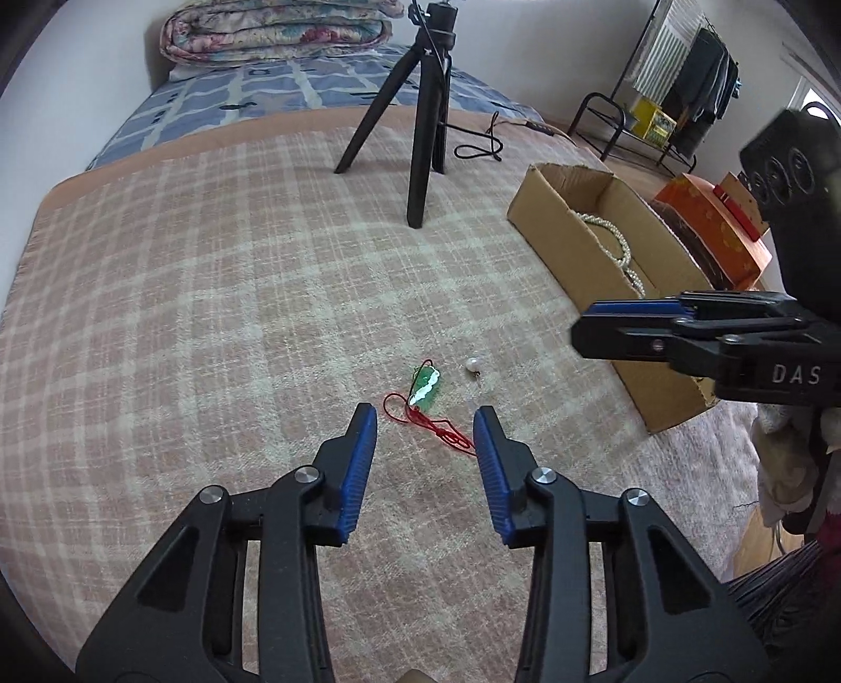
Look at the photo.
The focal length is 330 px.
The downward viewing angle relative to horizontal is 57 degrees.
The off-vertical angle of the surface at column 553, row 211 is 6 degrees.
